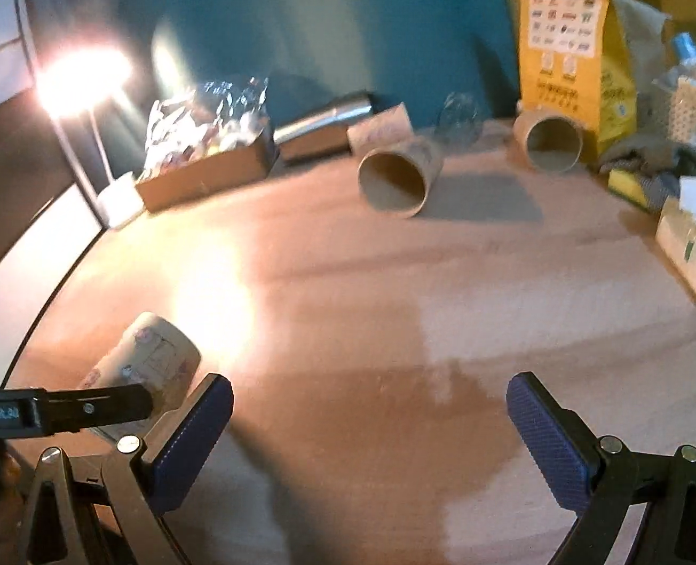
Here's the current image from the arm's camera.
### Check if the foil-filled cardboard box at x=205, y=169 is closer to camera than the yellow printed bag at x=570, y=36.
nope

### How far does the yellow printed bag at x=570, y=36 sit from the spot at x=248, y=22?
47.0 centimetres

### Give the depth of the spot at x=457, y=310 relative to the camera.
22.5 centimetres

